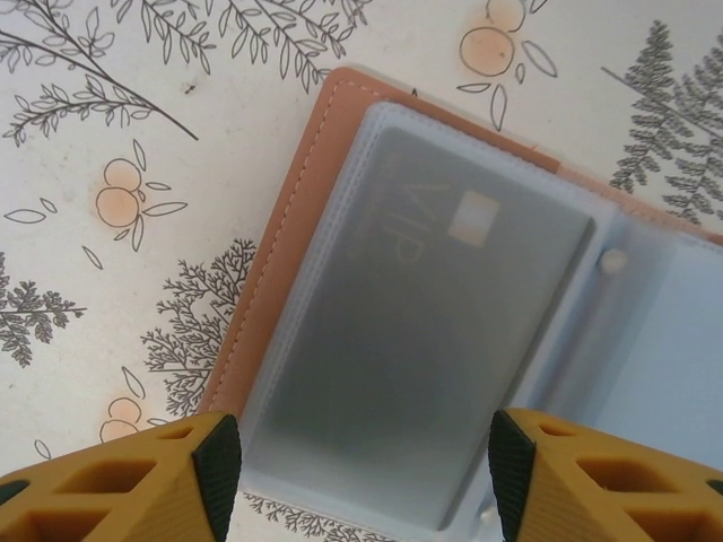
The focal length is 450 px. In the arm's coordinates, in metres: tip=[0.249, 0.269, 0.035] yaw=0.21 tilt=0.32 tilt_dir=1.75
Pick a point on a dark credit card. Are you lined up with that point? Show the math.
Dark credit card: pixel (429, 339)
Where the gripper would land: (364, 405)
Error right in the image ≈ 0.015 m
Error up in the image ≈ 0.016 m
Image right, in the arm's axes = (cos(yaw), sin(yaw)) = (cos(0.21), sin(0.21)) = (0.978, 0.208)
Image up, in the arm's axes = (-sin(yaw), cos(yaw)) = (-0.208, 0.978)
Move = error right × image right + error up × image up = 0.015 × (0.978, 0.208) + 0.016 × (-0.208, 0.978) = (0.011, 0.019) m
Goal = tip + move = (0.249, 0.269) + (0.011, 0.019) = (0.260, 0.288) m
Length of the move = √(0.011² + 0.019²) = 0.022 m
Lined up (within 0.02 m)? 0.022 ≥ 0.02, so no
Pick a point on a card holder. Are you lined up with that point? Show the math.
Card holder: pixel (276, 271)
Where the gripper would land: (364, 405)
Error right in the image ≈ -0.021 m
Error up in the image ≈ 0.031 m
Image right, in the arm's axes = (cos(yaw), sin(yaw)) = (cos(0.21), sin(0.21)) = (0.978, 0.208)
Image up, in the arm's axes = (-sin(yaw), cos(yaw)) = (-0.208, 0.978)
Move = error right × image right + error up × image up = -0.021 × (0.978, 0.208) + 0.031 × (-0.208, 0.978) = (-0.027, 0.026) m
Goal = tip + move = (0.249, 0.269) + (-0.027, 0.026) = (0.222, 0.295) m
Length of the move = √((-0.027)² + 0.026²) = 0.037 m
Lined up (within 0.02 m)? 0.037 ≥ 0.02, so no
